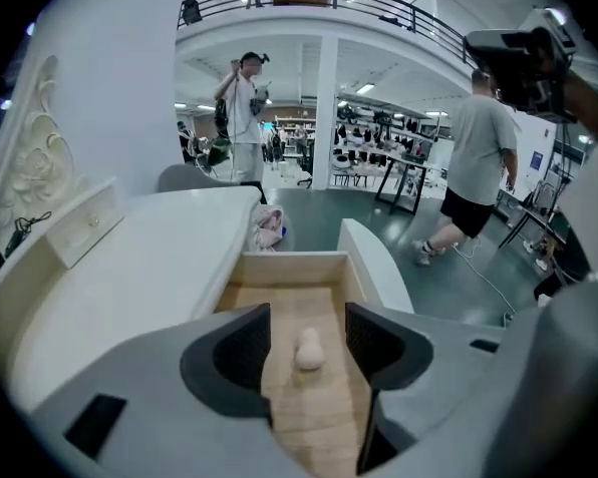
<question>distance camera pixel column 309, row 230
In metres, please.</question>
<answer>1.65</answer>
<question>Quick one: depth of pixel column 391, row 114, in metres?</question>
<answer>2.03</answer>
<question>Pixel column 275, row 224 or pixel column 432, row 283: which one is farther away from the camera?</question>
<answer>pixel column 432, row 283</answer>
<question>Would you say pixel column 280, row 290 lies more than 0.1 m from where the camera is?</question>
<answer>Yes.</answer>
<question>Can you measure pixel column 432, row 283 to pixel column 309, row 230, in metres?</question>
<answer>1.32</answer>
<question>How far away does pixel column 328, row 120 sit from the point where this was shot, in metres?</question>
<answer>1.79</answer>
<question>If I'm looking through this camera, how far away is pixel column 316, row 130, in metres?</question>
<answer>1.90</answer>
